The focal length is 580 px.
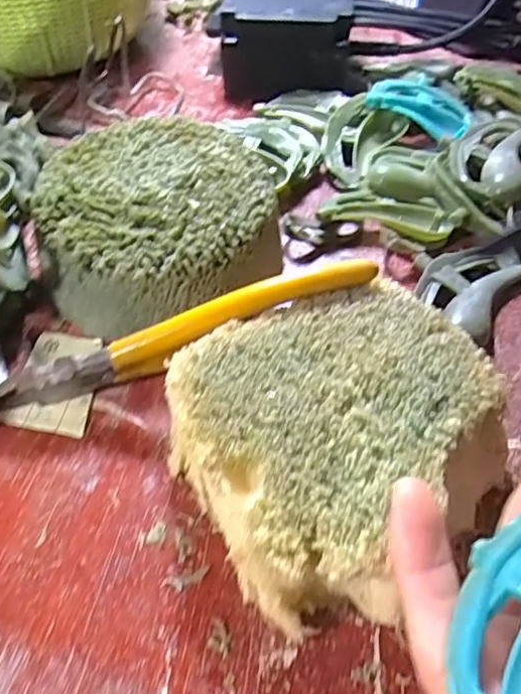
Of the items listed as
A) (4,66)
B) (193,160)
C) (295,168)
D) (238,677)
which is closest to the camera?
(238,677)

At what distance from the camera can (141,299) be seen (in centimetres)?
23.0

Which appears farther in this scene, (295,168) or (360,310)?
(295,168)

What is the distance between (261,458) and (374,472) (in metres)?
0.034

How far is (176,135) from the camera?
268 mm

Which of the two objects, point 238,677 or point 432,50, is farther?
point 432,50

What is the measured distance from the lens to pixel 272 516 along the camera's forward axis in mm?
161

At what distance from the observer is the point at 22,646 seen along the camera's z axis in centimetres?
17.5

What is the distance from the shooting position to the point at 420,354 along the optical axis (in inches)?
7.66

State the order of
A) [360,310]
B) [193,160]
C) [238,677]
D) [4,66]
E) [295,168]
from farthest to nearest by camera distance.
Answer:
[4,66]
[295,168]
[193,160]
[360,310]
[238,677]

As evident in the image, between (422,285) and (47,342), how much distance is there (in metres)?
0.169

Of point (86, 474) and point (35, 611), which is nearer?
point (35, 611)

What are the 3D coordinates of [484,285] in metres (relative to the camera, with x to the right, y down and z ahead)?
(0.101, -0.027, 0.265)

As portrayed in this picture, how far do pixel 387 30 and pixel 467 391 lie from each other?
269 millimetres

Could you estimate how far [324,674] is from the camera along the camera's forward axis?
0.170 m

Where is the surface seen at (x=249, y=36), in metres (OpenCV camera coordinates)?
(-0.007, -0.185, 0.352)

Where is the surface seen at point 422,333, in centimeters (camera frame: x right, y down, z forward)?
(5.7, -0.4, 20.2)

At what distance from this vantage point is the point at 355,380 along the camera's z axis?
188mm

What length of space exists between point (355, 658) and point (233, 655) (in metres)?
0.037

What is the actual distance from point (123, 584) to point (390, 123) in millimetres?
289

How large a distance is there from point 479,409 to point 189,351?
96 millimetres

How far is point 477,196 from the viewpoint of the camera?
28.3 cm

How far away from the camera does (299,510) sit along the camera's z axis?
161 mm
